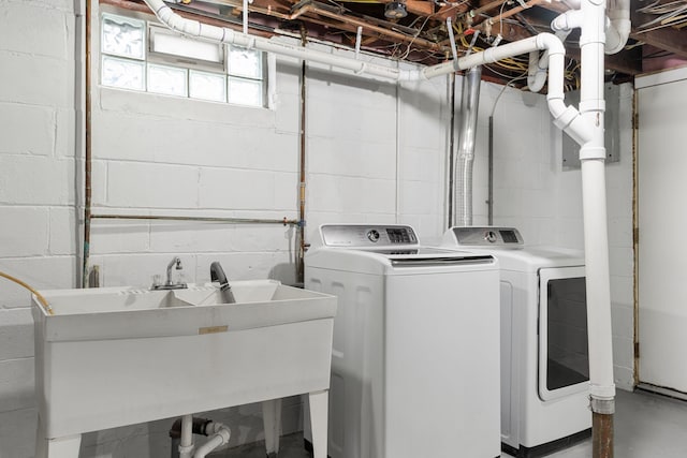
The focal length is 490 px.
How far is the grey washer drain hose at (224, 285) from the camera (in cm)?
204.7
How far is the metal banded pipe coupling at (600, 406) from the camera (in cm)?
219.7
